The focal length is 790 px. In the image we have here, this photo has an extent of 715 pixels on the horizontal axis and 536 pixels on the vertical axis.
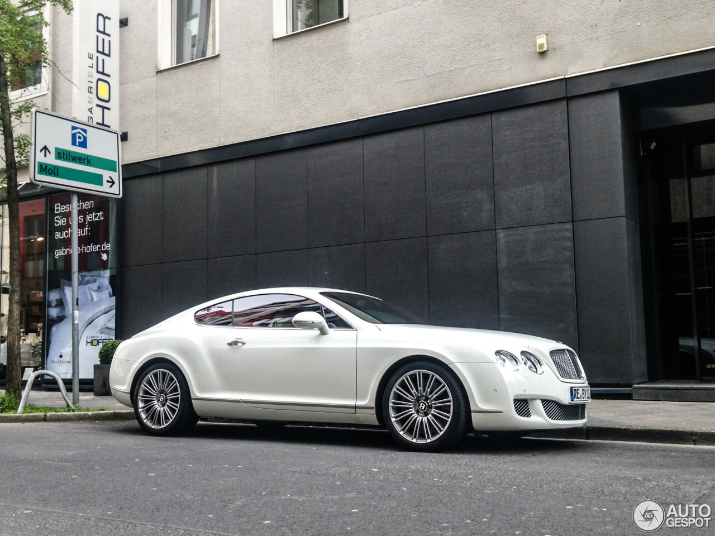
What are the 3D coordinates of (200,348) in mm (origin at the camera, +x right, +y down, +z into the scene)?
(-1546, 794, 7766)

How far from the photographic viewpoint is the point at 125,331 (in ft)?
51.9

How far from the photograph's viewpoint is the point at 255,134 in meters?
14.3

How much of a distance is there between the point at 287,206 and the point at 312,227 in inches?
26.5

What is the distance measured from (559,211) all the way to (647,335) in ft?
7.08

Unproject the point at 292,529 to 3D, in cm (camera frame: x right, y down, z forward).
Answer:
(-32, 130, 393)

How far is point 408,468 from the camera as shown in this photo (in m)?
5.64

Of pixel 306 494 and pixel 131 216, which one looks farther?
pixel 131 216

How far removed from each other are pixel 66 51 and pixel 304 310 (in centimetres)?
1284

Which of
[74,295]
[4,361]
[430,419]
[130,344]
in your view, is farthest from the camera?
[4,361]

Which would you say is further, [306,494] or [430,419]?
[430,419]

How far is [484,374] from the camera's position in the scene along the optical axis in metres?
6.32

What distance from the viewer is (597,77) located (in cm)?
1093

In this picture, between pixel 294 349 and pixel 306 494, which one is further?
pixel 294 349

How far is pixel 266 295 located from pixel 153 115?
9.31 metres

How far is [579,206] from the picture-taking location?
35.8ft

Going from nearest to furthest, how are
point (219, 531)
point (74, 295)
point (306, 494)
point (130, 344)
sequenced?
point (219, 531) → point (306, 494) → point (130, 344) → point (74, 295)

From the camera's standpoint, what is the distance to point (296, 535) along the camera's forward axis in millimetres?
3824

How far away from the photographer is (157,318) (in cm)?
1537

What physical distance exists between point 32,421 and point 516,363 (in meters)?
6.70

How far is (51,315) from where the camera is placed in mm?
16984

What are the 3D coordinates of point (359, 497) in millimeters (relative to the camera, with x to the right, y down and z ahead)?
(11, 1349, 4645)

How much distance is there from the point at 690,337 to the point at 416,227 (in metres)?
4.29
